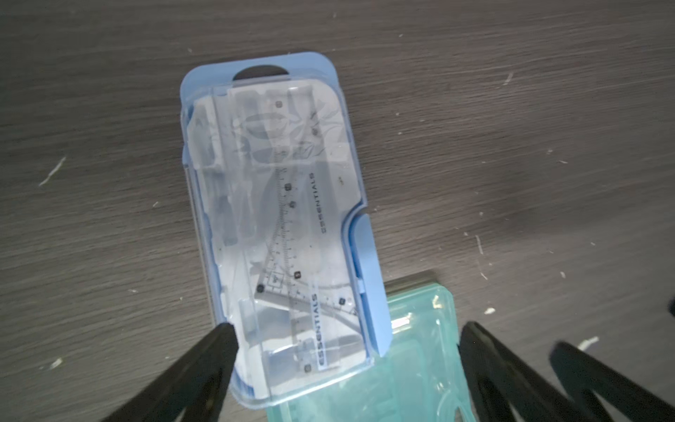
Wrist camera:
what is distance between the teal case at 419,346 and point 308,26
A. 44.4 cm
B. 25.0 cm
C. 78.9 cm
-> B
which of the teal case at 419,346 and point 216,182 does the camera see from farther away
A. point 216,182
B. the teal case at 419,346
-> B
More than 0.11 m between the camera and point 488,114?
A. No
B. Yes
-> B
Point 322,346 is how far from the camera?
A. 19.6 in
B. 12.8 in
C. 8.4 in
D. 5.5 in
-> D
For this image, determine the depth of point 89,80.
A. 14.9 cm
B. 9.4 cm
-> A
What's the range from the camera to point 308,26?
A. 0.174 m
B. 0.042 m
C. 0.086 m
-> A
